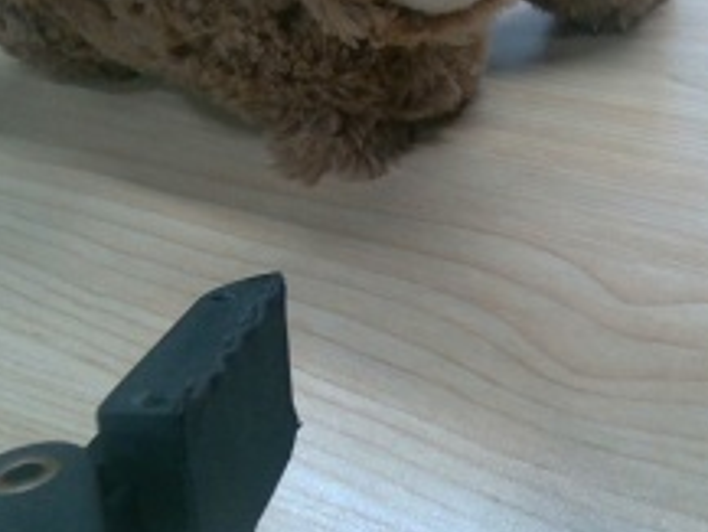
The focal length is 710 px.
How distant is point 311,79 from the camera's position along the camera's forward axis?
22.6 cm

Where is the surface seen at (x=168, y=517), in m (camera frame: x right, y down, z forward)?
(-0.018, 0.024, 0.071)

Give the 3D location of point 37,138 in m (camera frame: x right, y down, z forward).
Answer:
(-0.122, -0.050, 0.299)

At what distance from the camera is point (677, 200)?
18.5 cm

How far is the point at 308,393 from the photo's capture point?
167 mm

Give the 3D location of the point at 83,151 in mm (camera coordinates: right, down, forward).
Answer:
(-99, -43, 282)

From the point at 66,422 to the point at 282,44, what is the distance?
0.121 meters

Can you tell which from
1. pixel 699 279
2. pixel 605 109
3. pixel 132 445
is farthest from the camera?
pixel 605 109

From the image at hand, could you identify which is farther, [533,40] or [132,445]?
[533,40]

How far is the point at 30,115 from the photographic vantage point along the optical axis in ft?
1.045

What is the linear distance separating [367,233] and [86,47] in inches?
6.83

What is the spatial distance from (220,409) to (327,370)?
0.094 metres

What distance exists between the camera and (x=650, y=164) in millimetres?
200

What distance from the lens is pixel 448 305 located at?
17.7cm

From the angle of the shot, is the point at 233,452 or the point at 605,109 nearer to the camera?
the point at 233,452

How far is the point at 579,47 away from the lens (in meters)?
0.262

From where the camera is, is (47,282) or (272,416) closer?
(272,416)

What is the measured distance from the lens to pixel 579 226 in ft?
0.615

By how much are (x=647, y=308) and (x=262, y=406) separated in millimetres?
108

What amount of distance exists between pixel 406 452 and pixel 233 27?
140mm

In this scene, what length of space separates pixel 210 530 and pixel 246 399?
0.016 metres

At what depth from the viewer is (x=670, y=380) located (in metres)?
0.144

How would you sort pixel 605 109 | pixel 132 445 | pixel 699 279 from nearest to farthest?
1. pixel 132 445
2. pixel 699 279
3. pixel 605 109
